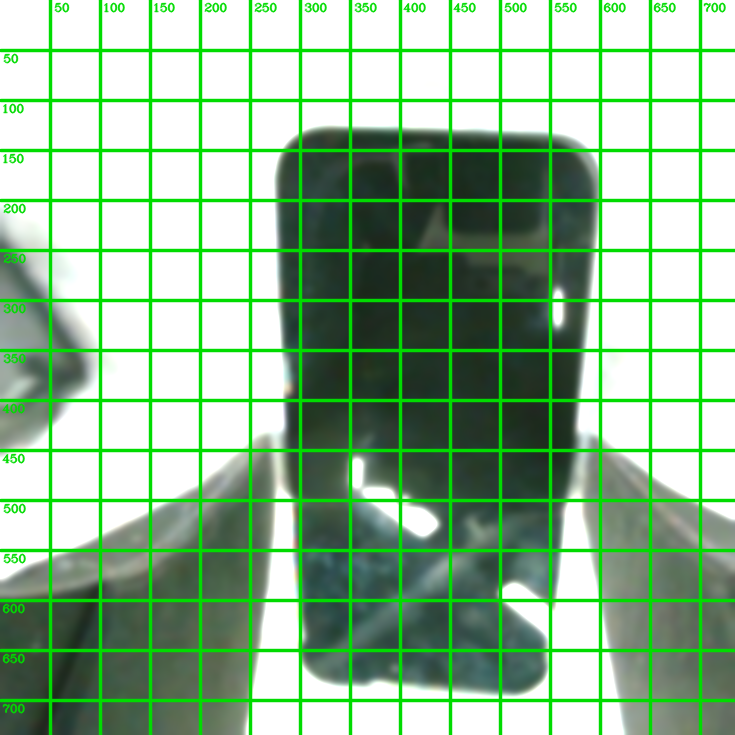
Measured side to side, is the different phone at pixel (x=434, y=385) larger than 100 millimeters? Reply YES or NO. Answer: NO
